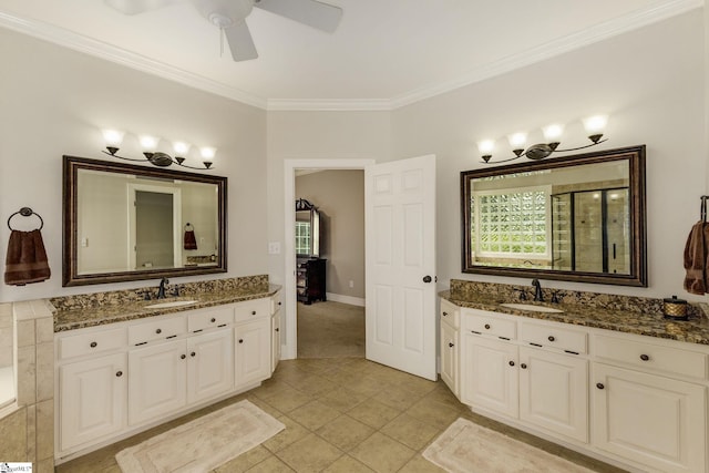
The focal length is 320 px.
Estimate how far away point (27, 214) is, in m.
2.25
